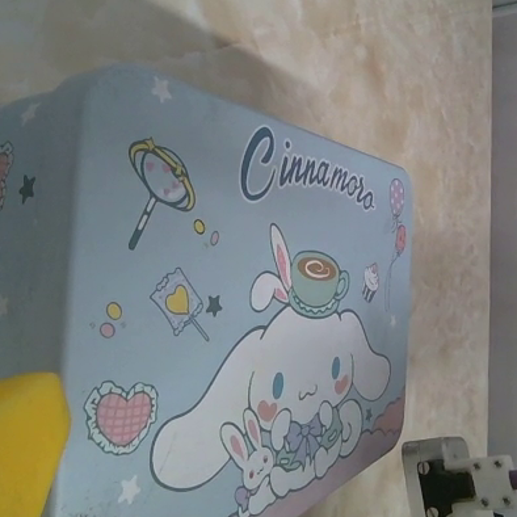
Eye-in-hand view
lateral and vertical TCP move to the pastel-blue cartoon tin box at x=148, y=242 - left by 4 centimeters, up by 1 centimeter
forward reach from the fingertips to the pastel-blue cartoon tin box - 4 centimeters
